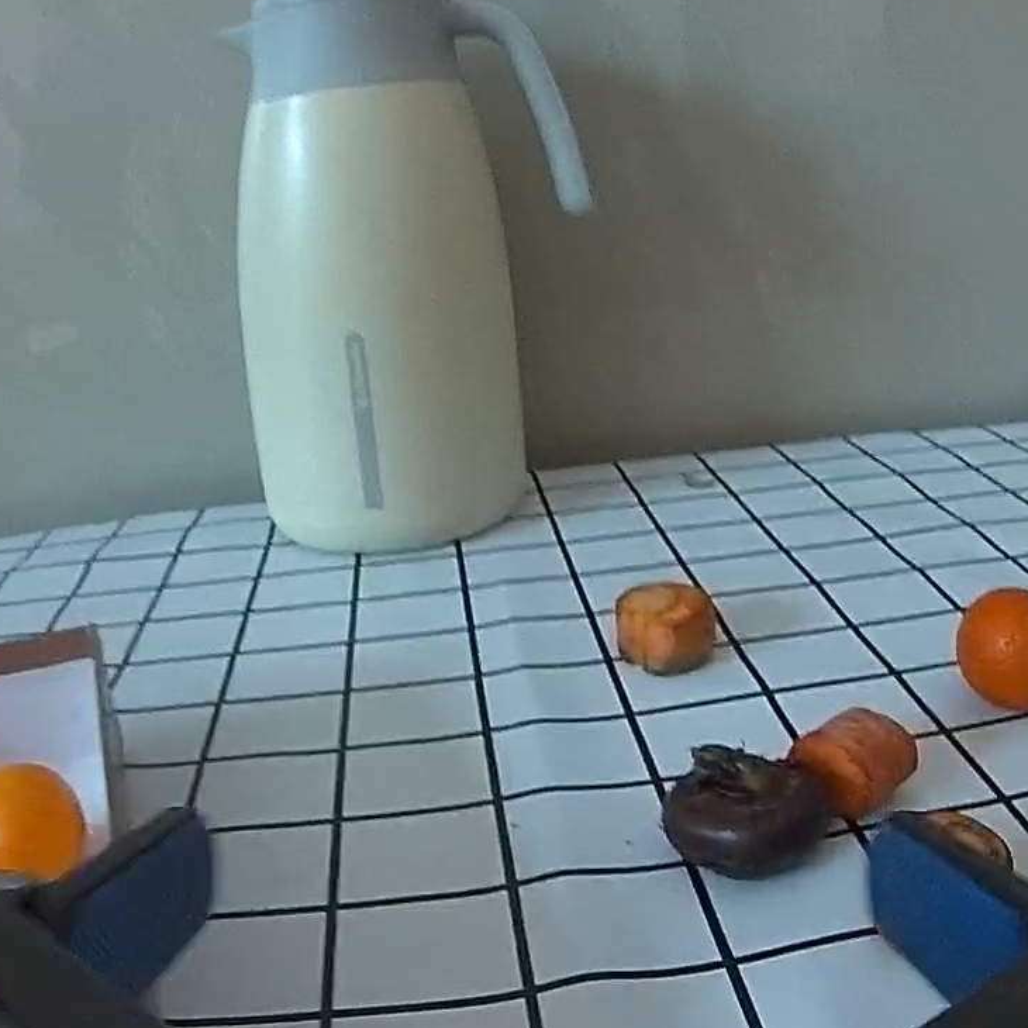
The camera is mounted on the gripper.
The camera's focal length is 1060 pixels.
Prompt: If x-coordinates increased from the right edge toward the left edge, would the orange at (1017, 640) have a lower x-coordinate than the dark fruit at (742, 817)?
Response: yes

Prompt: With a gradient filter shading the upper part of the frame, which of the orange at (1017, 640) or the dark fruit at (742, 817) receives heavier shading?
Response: the orange

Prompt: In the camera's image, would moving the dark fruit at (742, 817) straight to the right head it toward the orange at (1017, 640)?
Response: yes

